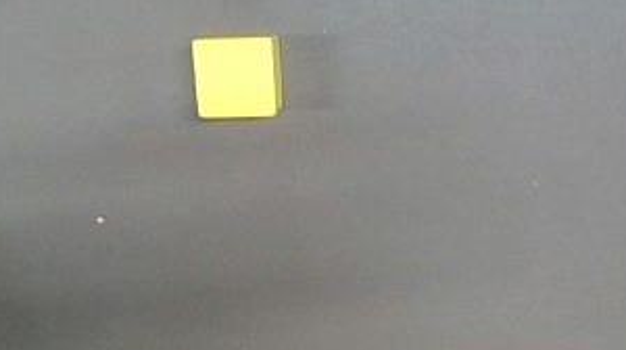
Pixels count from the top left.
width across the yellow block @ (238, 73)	5 cm.
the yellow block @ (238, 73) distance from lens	50 cm.
